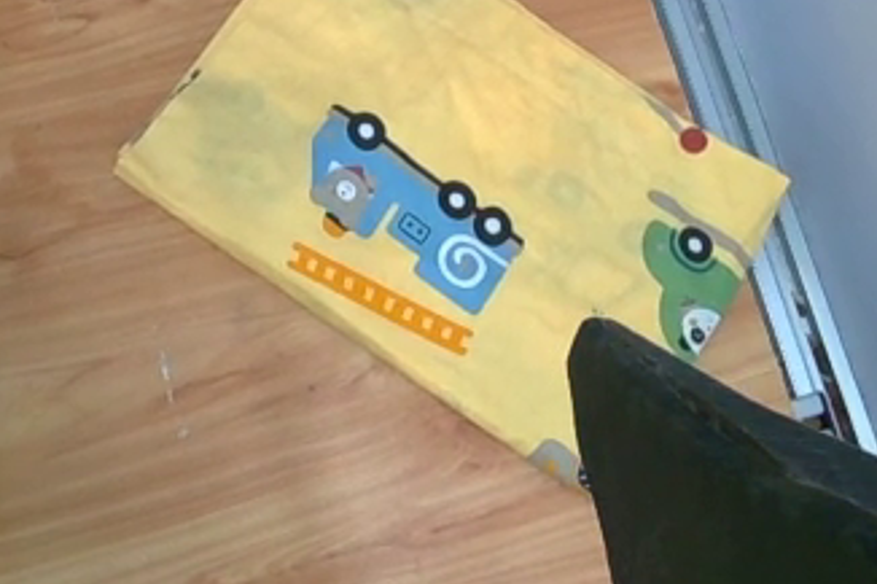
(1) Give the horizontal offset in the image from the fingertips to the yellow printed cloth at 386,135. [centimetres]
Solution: 4.7 cm right
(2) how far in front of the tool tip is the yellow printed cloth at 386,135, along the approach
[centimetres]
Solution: Approximately 28.2 cm
